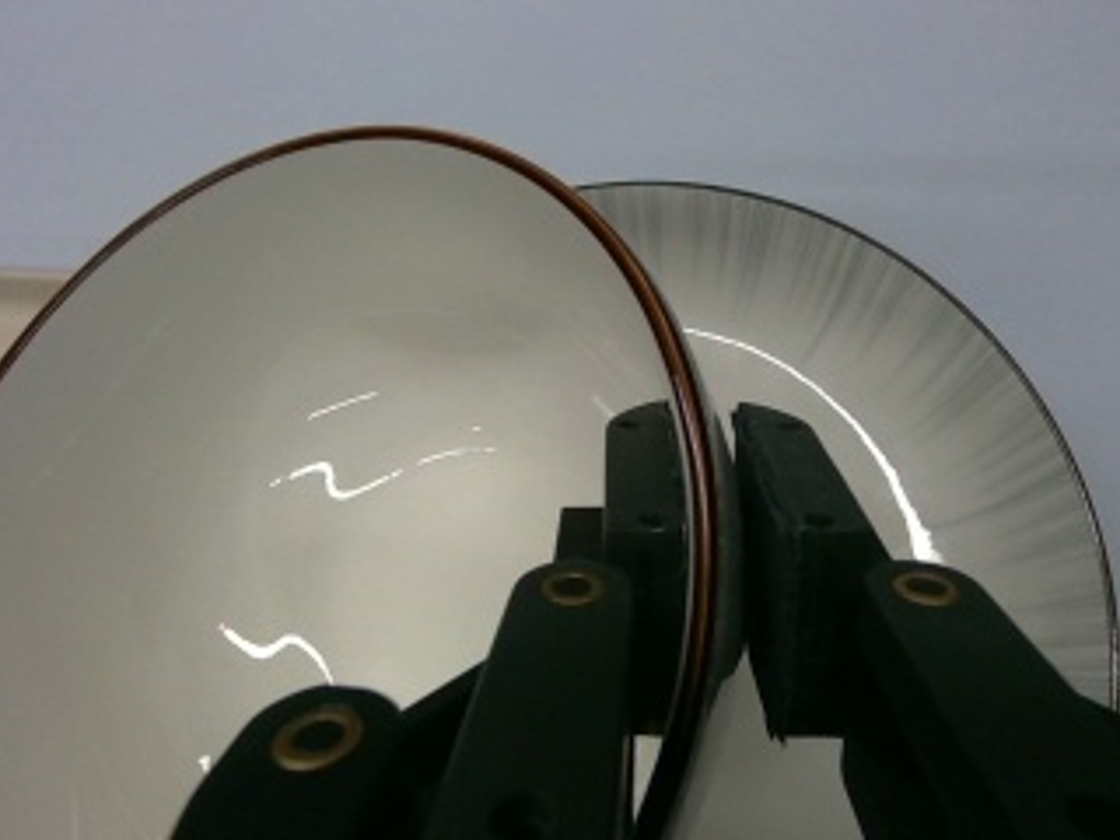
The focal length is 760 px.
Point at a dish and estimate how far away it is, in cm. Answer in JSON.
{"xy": [925, 351], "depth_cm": 15.3}
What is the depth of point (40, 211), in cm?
25.4
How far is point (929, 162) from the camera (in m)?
0.197
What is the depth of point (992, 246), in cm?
18.5
